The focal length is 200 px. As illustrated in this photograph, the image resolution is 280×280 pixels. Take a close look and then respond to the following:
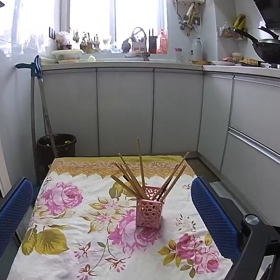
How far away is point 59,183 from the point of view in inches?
26.16

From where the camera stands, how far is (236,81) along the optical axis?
3.334ft

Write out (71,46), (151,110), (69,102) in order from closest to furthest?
1. (69,102)
2. (151,110)
3. (71,46)

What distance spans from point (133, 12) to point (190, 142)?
56.27 inches

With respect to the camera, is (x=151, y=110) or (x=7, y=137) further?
(x=151, y=110)

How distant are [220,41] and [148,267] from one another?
5.923ft

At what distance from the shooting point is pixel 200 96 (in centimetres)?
144.1

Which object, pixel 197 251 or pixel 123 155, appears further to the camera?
pixel 123 155

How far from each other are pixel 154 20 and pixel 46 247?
6.890 ft

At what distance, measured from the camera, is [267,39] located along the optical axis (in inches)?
33.95

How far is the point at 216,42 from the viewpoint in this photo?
1.54 meters

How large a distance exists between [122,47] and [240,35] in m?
1.16

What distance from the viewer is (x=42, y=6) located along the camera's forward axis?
3.446 ft

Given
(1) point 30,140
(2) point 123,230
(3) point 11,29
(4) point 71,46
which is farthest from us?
(4) point 71,46

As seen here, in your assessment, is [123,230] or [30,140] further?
[30,140]

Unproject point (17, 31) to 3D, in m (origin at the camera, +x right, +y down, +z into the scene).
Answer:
(-0.607, -0.548, 0.735)

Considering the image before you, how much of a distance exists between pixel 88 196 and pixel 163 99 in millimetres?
970

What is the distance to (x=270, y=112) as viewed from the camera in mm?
769

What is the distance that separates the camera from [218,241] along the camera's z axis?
0.269 ft

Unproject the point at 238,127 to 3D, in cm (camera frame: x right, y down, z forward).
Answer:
(58.1, -6.1, 104.2)

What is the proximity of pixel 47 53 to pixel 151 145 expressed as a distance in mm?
1103

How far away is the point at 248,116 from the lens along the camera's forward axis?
941 mm

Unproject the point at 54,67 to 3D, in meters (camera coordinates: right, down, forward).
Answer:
(-0.567, -0.485, 1.159)
